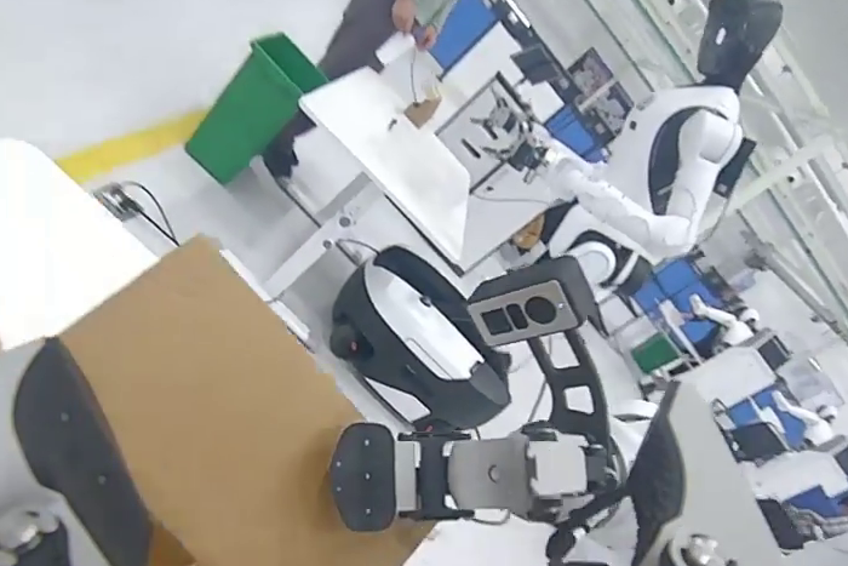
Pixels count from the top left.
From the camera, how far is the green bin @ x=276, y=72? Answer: 178.4 cm.
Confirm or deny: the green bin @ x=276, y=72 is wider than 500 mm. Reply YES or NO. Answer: NO.
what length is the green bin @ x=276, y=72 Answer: 53.5 cm.
